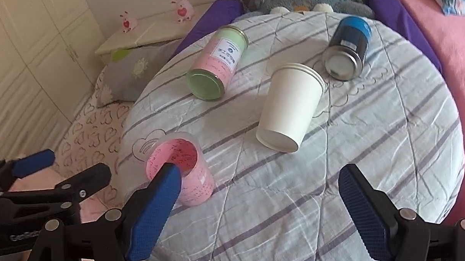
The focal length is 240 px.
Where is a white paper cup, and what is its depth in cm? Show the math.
Position in the image: (296, 89)
Edge pixels: (270, 148), (305, 65)
Span in pixels = √((305 − 270)² + (148 − 65)²) = 90 px
Actual span ≈ 10.8 cm
Depth = focal length × actual span ÷ span in pixels = 240 × 10.8 ÷ 90 = 28.8 cm
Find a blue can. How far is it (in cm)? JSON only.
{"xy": [345, 54], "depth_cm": 31.4}
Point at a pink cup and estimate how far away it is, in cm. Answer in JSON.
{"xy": [178, 149], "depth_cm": 25.3}
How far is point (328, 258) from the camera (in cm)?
18.5
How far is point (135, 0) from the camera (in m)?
1.47
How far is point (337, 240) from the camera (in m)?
0.20
